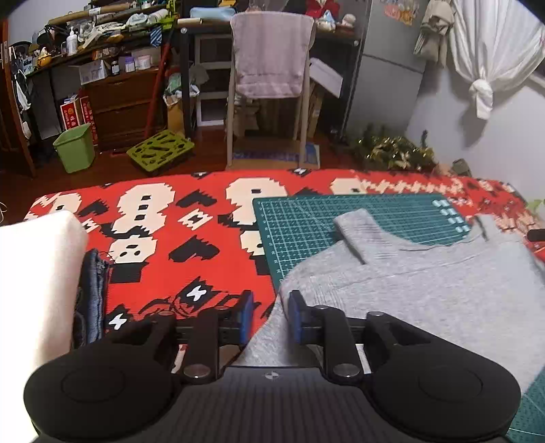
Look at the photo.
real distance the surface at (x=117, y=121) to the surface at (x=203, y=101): 60.0cm
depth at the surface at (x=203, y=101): 151.8cm
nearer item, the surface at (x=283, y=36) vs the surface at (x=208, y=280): the surface at (x=208, y=280)
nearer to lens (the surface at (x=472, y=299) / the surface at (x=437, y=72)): the surface at (x=472, y=299)
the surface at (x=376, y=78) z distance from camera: 122.2cm
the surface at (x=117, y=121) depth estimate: 124.2cm
